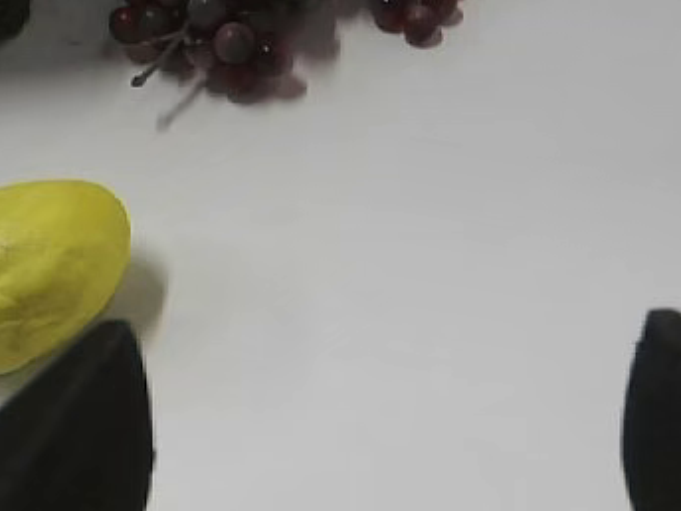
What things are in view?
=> There are dark red grapes, a rounded yellow object, a dark object at the top left corner, and two black gripper fingers over a white surface.
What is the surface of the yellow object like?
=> It is mostly smooth with some creases or dents on its left part.
Is the point at (12, 276) nearer the camera than point (606, 197), or is it the reverse? Return JSON.
=> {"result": "point at (12, 276)"}
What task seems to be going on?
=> The open gripper seems to be positioned over a white surface, perhaps to pick up one of the fruit-like objects.
